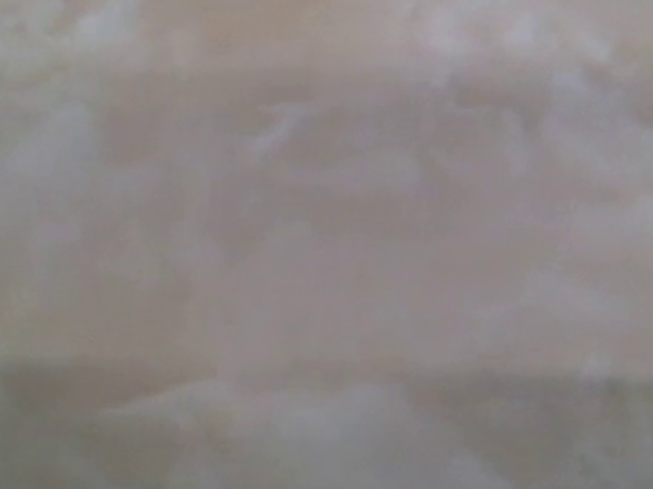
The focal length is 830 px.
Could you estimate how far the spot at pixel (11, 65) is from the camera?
It's about 196 millimetres away.
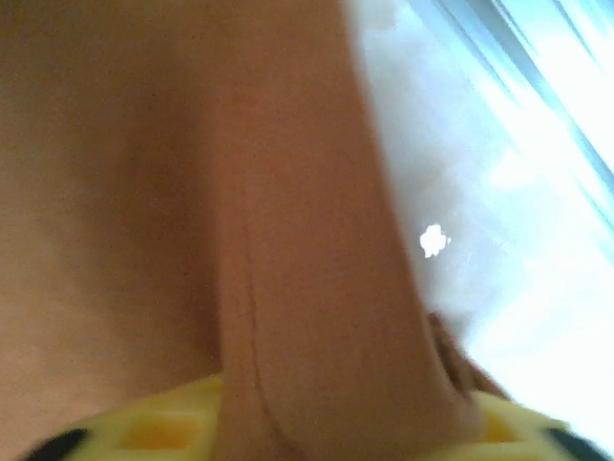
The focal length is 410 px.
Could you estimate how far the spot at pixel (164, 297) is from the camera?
It's about 96 millimetres away.
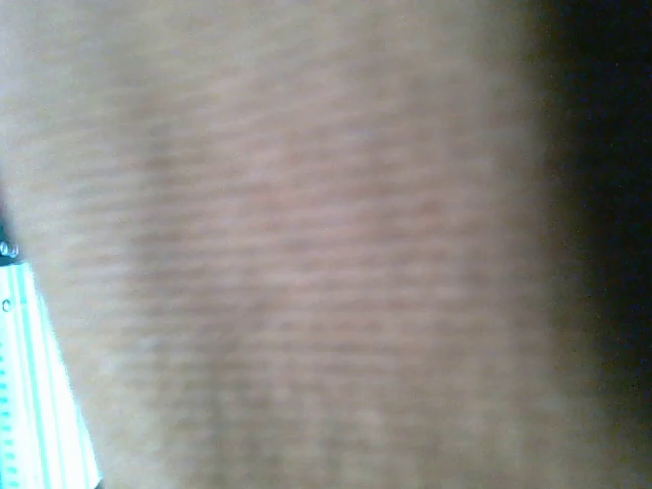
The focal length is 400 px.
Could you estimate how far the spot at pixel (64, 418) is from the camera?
It's about 273 millimetres away.
